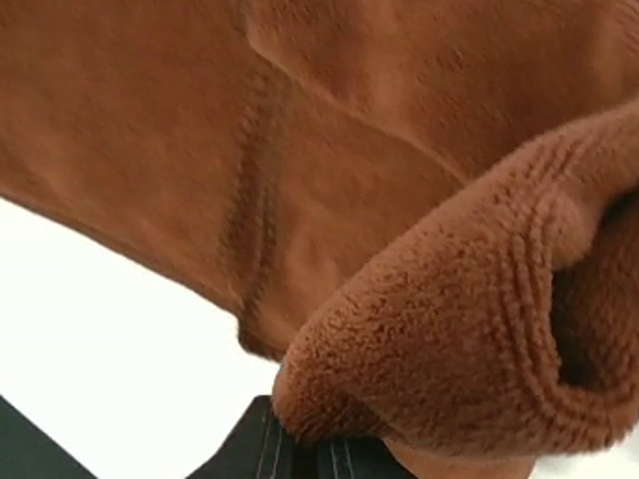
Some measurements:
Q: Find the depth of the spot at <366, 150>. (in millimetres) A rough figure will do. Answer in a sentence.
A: It's roughly 206 millimeters from the lens.
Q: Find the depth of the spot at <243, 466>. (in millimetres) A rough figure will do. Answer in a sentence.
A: It's roughly 97 millimeters from the lens.
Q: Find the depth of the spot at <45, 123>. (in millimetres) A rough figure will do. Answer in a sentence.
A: It's roughly 271 millimeters from the lens.
